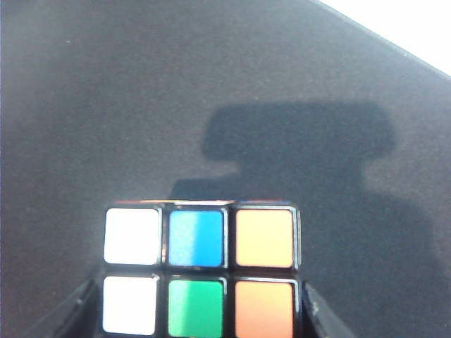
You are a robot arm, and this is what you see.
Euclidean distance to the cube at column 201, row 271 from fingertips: 1.1 cm
